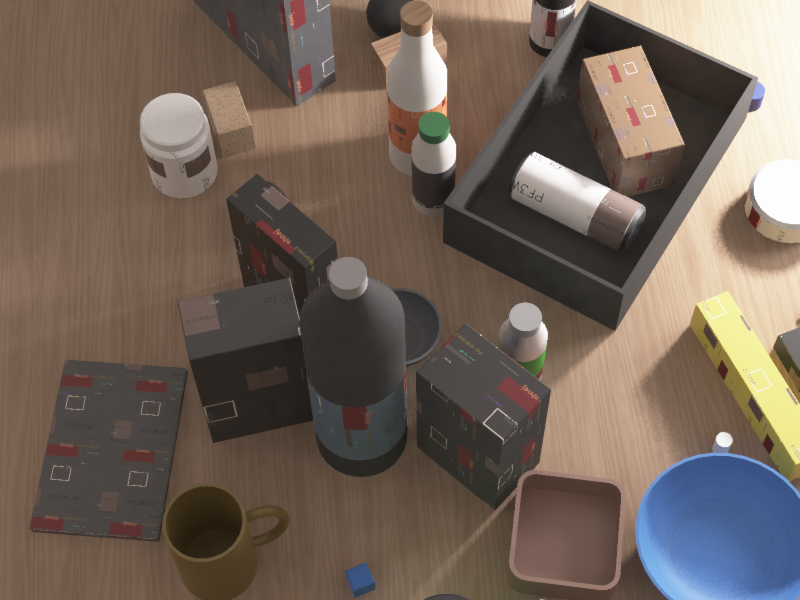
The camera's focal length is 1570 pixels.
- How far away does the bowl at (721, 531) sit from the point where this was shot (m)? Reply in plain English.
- The range from the camera to the bowl at (721, 531) is 1.45 metres.
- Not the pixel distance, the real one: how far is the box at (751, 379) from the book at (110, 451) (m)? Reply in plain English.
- The 3D distance between the box at (751, 379) and the book at (110, 451) comes to 0.61 metres.
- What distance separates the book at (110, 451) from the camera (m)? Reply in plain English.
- Looking through the camera, the book at (110, 451) is about 1.50 metres away.
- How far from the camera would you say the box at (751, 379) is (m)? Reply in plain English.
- The photo places the box at (751, 379) at a depth of 1.49 metres.
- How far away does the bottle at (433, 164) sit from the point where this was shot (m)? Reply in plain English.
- Along the camera's viewing axis, the bottle at (433, 164) is 1.55 metres out.
